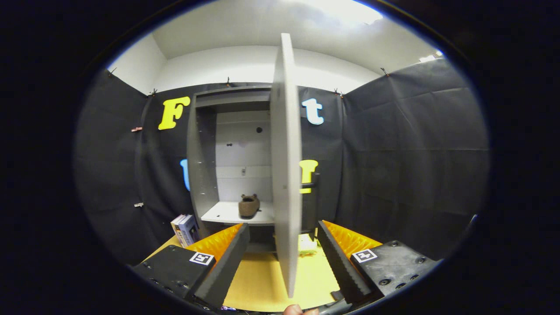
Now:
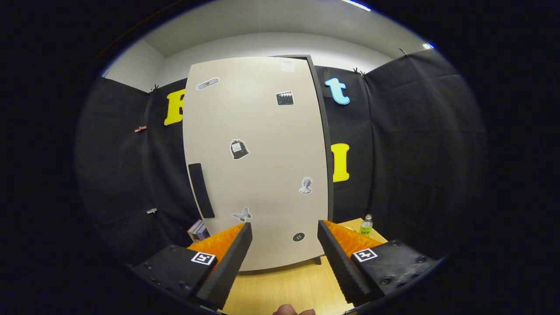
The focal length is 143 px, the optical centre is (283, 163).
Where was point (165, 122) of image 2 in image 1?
[159, 127]
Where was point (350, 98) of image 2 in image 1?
[324, 118]
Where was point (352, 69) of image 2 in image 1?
[332, 89]
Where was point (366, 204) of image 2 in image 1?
[334, 215]
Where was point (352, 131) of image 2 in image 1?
[323, 149]
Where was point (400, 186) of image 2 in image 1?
[364, 200]
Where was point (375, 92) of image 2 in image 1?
[350, 113]
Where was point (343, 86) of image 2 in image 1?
[319, 107]
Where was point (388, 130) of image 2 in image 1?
[357, 149]
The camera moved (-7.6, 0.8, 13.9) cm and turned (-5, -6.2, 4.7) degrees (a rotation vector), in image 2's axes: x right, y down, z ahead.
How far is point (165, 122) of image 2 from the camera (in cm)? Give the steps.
Same point in image 1: (159, 127)
Lens distortion: too large to triangulate
Depth ≈ 72.9 cm
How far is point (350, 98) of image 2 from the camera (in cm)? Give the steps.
Same point in image 1: (324, 118)
Lens distortion: too large to triangulate
Depth ≈ 90.9 cm
